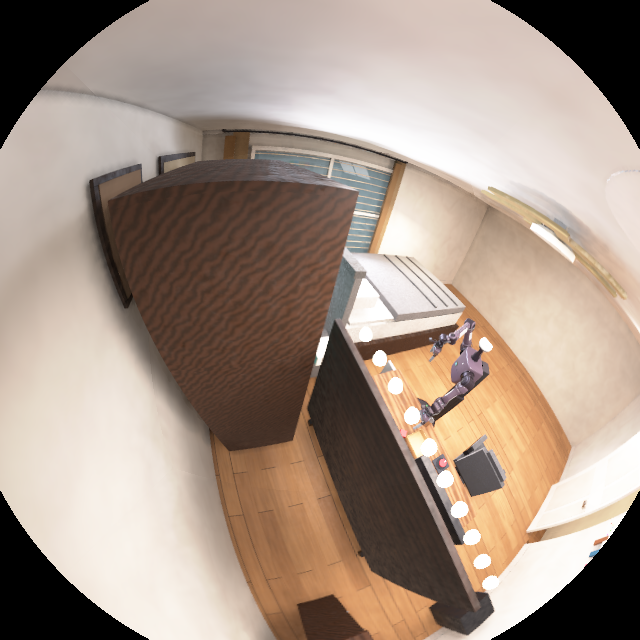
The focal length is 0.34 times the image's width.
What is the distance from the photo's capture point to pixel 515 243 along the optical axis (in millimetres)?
3584

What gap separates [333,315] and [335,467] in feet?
5.16

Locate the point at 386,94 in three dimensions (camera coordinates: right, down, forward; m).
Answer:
(0.231, -0.784, 0.441)

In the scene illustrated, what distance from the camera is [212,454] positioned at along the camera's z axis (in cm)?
177.4

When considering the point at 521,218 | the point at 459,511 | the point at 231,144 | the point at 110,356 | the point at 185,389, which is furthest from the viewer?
the point at 521,218

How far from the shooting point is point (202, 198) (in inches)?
16.74

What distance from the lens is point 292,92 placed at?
57.6 cm

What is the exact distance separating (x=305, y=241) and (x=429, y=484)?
1.27m

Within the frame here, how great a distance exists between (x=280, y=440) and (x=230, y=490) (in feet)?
2.51

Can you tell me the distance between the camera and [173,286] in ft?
1.82

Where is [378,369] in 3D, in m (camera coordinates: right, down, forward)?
(0.843, 0.714, 3.019)

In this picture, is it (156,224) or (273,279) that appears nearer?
(156,224)

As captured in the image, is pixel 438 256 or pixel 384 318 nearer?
pixel 384 318

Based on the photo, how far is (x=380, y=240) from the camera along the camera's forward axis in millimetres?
3856

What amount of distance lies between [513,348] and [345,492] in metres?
5.59

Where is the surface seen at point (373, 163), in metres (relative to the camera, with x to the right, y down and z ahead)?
(0.866, -2.534, 2.834)

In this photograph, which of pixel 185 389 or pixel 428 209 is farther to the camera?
pixel 428 209

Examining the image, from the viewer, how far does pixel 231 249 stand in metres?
0.55

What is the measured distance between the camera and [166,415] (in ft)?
3.22

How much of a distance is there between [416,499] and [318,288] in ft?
2.63

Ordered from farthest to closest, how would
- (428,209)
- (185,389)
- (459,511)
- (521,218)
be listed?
(428,209) > (521,218) > (185,389) > (459,511)

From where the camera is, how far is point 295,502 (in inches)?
62.76

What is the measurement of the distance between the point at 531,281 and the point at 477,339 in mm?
2062
